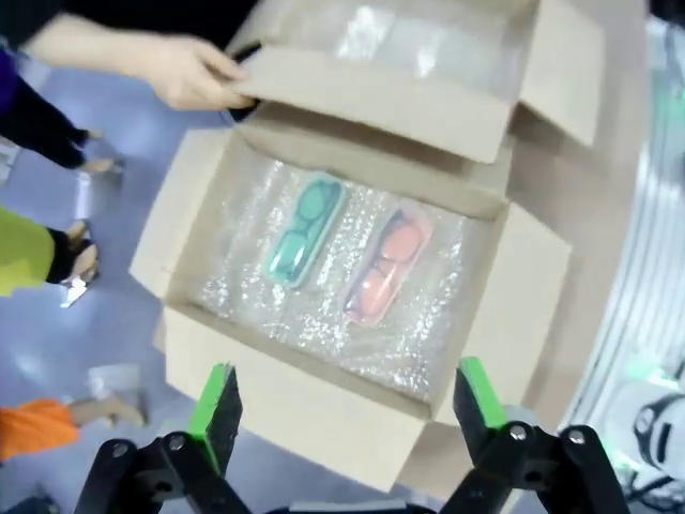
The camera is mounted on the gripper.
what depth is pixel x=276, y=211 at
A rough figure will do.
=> Roughly 55 centimeters.
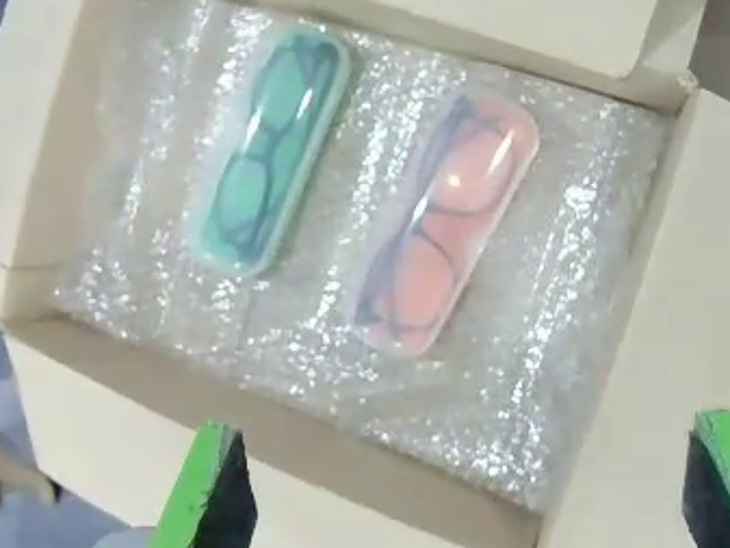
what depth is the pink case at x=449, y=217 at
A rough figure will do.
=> Roughly 47 centimeters.
